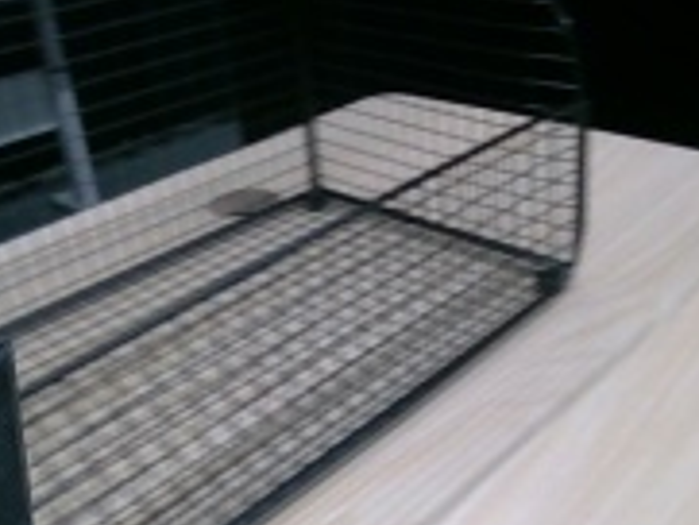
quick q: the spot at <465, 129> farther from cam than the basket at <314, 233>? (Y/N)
Y
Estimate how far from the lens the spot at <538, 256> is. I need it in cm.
46.3 cm
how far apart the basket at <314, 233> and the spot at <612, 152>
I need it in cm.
24.4 cm
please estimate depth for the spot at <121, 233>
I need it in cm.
55.7 cm
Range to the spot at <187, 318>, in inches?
17.8 in
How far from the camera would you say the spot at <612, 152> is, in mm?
619 mm
